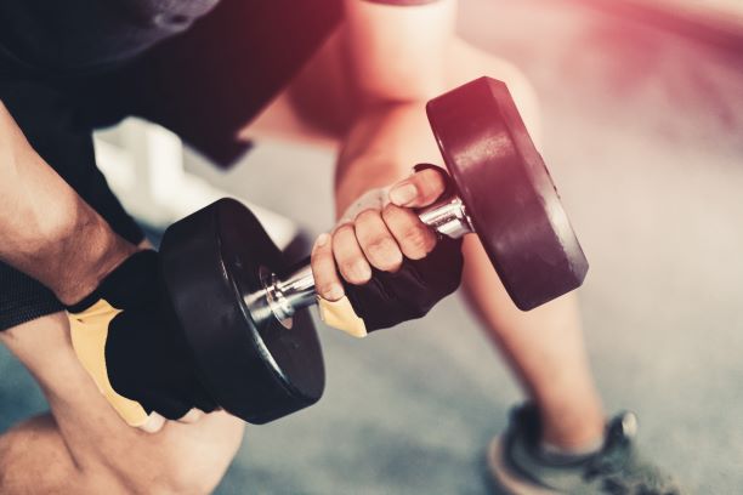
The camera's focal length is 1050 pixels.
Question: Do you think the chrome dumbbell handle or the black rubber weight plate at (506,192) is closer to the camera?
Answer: The black rubber weight plate

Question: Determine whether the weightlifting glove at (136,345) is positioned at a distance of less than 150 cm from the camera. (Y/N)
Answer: Y

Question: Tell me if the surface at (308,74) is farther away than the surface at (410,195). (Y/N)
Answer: Y

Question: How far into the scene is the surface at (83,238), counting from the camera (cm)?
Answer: 71.9 cm

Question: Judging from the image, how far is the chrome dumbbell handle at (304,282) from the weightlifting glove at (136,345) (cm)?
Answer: 12.2 cm

